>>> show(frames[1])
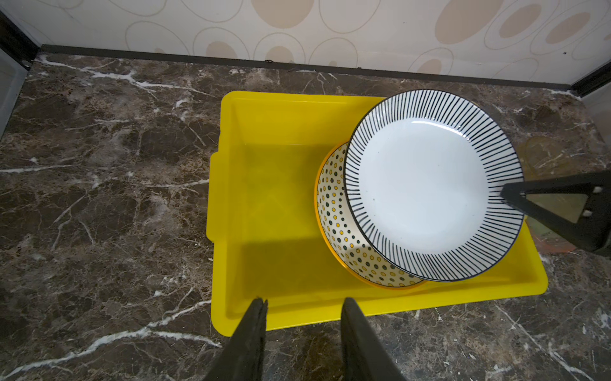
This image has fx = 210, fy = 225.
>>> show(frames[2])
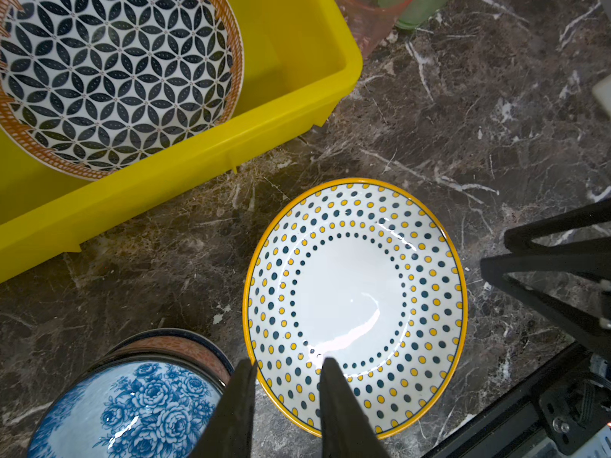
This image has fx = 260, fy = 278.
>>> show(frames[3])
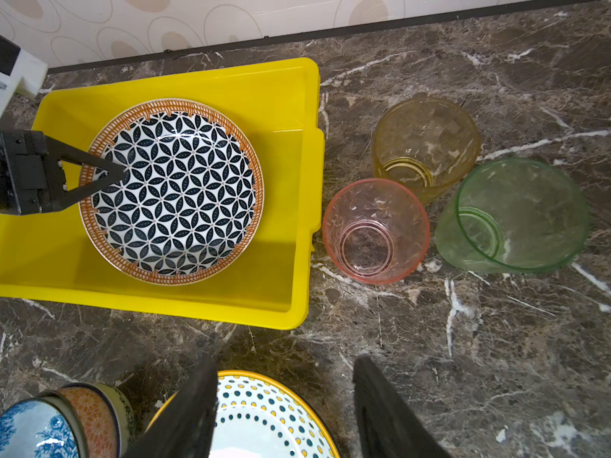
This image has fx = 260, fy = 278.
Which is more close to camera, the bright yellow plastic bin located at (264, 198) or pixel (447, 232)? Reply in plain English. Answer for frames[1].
pixel (447, 232)

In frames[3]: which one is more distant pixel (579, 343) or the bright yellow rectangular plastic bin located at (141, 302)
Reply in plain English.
Looks like pixel (579, 343).

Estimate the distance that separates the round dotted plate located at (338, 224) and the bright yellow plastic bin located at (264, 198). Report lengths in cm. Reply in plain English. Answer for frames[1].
11.3 centimeters or so.

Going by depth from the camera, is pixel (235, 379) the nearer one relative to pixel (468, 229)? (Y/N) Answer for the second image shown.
Y

